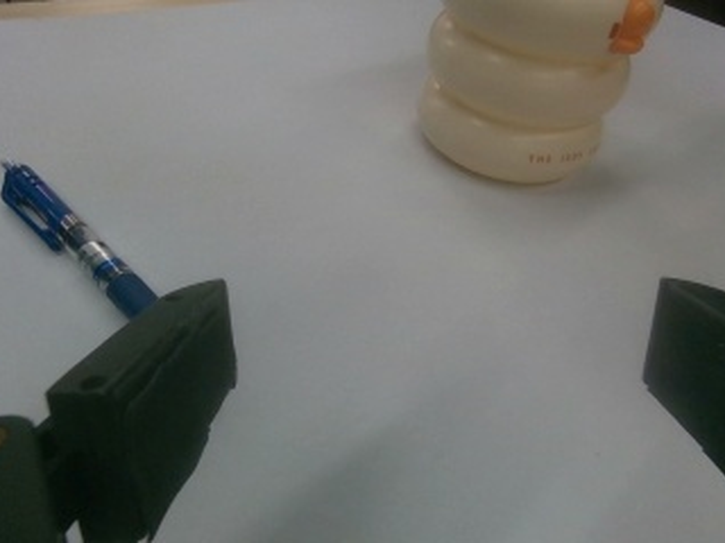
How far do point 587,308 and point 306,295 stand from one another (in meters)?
0.11

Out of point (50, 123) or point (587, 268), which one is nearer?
point (587, 268)

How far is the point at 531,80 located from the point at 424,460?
16.3 centimetres

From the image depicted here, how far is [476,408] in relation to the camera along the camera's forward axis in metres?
0.16

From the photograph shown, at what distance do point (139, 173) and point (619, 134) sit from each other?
28.2 centimetres

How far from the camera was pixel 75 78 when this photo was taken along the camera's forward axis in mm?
290

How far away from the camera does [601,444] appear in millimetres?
155

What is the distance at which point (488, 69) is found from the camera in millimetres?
214

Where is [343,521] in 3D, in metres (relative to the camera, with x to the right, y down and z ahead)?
(-0.005, 0.068, 0.134)

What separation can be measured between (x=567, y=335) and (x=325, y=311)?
0.306ft

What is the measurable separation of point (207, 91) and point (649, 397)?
10.81 inches

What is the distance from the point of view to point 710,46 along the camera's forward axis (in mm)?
452

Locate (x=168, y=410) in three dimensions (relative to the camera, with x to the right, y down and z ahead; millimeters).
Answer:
(-26, 19, 67)

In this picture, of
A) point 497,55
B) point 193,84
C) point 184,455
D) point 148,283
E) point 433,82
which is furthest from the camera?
point 193,84

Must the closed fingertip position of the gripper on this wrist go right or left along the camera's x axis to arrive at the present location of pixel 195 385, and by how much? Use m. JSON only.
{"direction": "left", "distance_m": 0.041}

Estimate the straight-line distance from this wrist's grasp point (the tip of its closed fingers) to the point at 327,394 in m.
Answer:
0.06

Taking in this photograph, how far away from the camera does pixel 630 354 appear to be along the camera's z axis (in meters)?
0.18

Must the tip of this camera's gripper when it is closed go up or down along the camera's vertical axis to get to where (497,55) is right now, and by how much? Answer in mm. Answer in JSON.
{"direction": "up", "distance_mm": 102}

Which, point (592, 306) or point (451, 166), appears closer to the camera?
point (592, 306)

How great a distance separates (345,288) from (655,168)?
0.694 ft

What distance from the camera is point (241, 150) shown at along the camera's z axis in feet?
0.83

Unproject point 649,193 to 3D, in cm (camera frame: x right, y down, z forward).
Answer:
(15.8, -4.3, 26.0)

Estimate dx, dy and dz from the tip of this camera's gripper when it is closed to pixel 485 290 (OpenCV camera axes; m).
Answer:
(0.034, 0.000, 0.086)

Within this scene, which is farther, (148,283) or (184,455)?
(148,283)

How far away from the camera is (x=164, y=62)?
31.4 cm

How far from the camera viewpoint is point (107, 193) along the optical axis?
8.70 inches

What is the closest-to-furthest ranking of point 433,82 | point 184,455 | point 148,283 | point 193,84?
point 184,455
point 148,283
point 433,82
point 193,84
